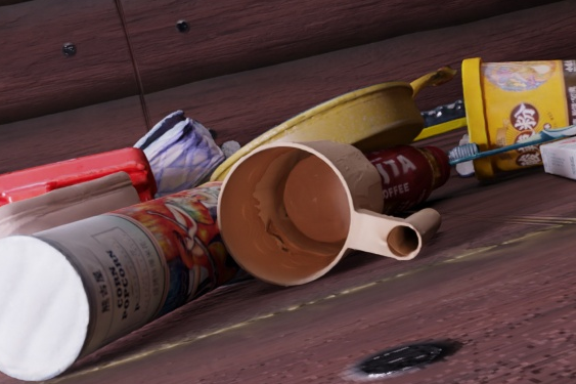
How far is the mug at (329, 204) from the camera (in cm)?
59.1
